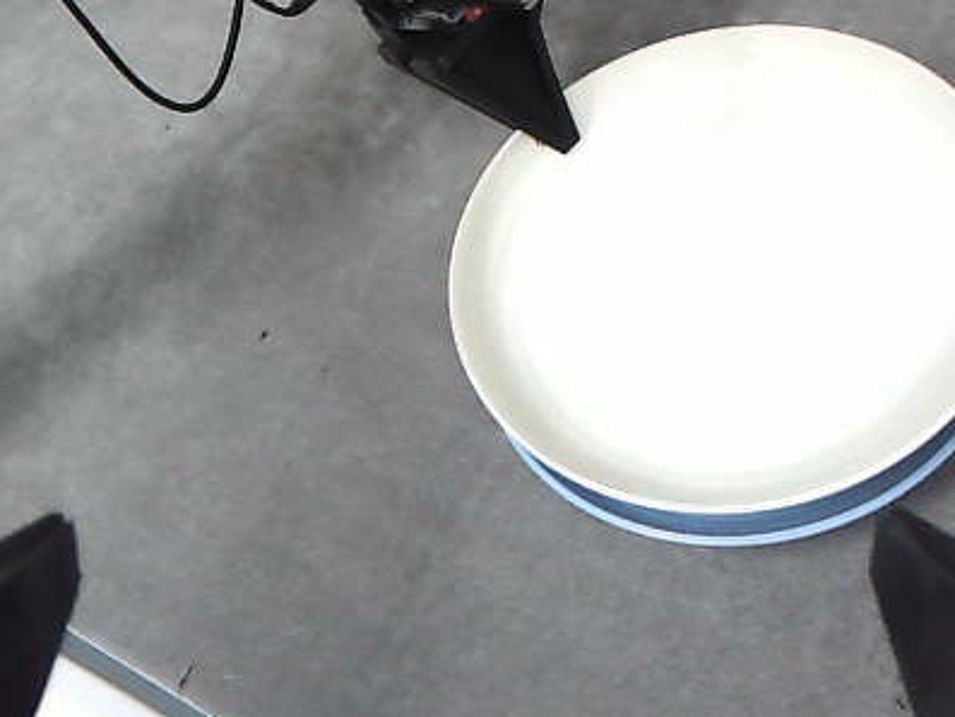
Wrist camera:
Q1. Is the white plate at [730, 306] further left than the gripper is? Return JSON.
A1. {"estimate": false}

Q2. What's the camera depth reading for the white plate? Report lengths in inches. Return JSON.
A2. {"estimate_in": 16.5}

